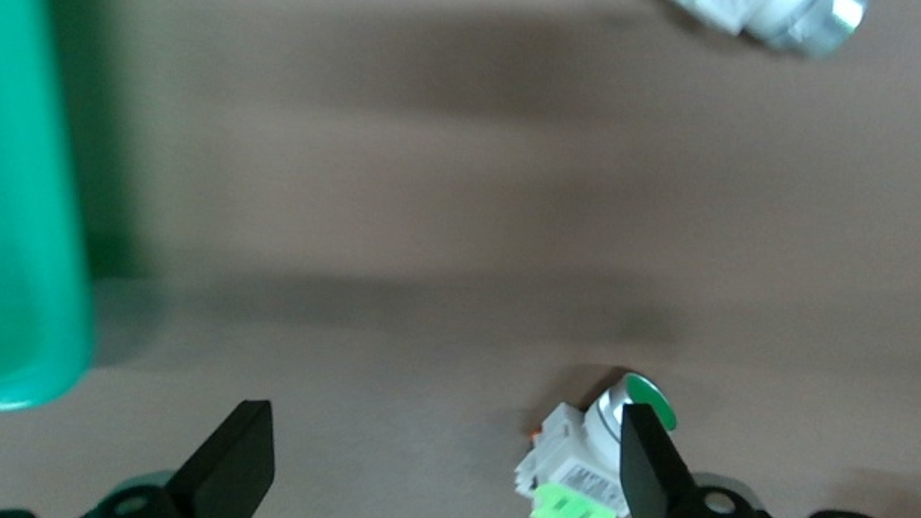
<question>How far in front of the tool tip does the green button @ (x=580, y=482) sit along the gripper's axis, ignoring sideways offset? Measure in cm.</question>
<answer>4.9</answer>
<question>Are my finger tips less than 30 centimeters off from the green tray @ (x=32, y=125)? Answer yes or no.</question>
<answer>Yes</answer>
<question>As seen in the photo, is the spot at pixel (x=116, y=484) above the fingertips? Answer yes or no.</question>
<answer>No</answer>
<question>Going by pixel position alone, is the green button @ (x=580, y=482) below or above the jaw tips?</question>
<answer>Below</answer>
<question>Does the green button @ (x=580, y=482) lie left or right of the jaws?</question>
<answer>right</answer>
